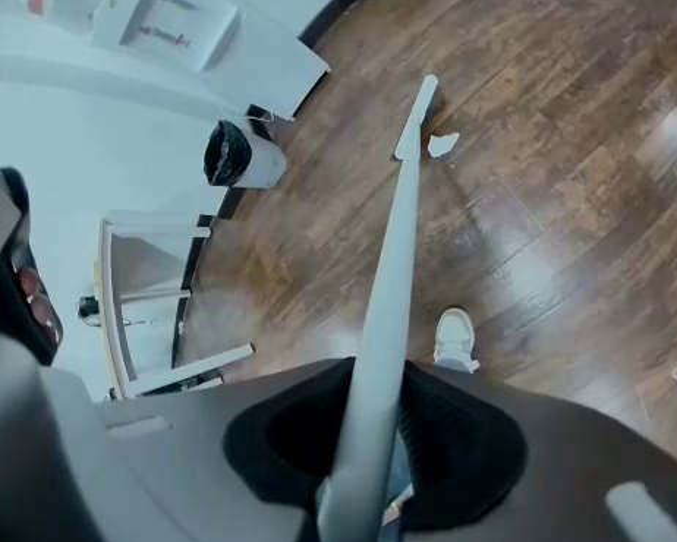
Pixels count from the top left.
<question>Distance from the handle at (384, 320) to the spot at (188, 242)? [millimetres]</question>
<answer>Around 1919mm.</answer>
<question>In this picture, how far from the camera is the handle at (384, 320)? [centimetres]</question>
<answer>Around 10.6cm.</answer>
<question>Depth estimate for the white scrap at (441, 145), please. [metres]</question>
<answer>Around 0.502m.</answer>
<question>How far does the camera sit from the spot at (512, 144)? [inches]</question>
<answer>Around 15.1in.</answer>
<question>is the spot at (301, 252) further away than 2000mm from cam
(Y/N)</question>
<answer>N.</answer>
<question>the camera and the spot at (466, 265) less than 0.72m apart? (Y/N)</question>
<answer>Y.</answer>
